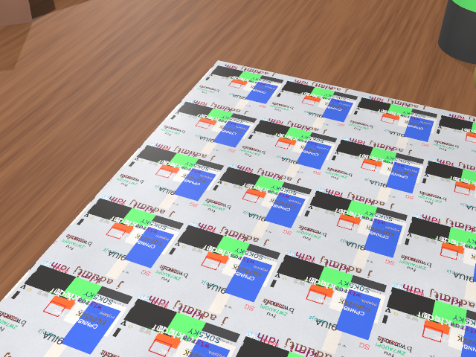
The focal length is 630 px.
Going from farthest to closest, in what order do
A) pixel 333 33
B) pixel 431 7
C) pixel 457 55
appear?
pixel 431 7 → pixel 333 33 → pixel 457 55

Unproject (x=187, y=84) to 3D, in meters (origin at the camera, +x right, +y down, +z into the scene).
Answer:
(-0.036, -0.067, 0.449)

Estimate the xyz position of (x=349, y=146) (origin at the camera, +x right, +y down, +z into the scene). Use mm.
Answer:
(70, -20, 395)

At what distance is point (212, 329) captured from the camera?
28.4cm

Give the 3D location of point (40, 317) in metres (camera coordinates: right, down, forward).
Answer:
(-0.090, 0.063, 0.288)

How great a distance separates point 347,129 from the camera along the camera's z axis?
410mm

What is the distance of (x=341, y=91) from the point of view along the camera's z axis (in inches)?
17.53

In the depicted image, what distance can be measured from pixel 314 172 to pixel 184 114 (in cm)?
10.1

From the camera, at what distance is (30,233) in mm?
330

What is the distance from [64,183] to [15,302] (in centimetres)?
8.7

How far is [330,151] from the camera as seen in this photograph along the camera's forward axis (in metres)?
0.390

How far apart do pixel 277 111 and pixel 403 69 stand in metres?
0.115

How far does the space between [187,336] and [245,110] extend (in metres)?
0.186

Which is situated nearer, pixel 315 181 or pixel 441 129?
pixel 315 181

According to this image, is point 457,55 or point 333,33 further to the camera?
point 333,33

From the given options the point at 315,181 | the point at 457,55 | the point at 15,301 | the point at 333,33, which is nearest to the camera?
the point at 15,301

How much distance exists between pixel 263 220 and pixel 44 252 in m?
0.115

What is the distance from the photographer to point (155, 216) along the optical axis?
34.1cm

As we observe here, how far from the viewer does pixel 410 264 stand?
318 mm

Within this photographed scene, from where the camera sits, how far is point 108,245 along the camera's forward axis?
32.4 cm

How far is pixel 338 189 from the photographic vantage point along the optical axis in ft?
1.189

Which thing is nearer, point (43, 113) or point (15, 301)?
point (15, 301)

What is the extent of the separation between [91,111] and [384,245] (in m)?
0.212
